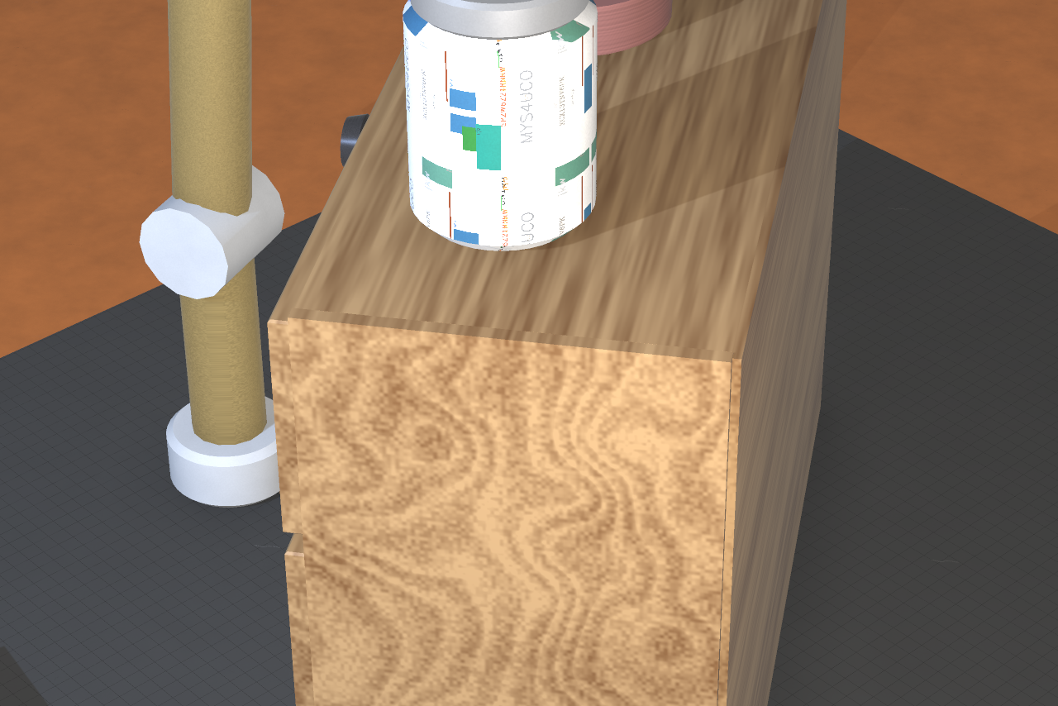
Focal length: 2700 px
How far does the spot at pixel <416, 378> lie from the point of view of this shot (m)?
1.03 m
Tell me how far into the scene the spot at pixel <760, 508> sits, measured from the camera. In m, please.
1.17 m
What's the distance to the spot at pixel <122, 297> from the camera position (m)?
2.87 m
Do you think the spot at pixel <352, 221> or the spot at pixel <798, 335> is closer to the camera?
The spot at pixel <352, 221>
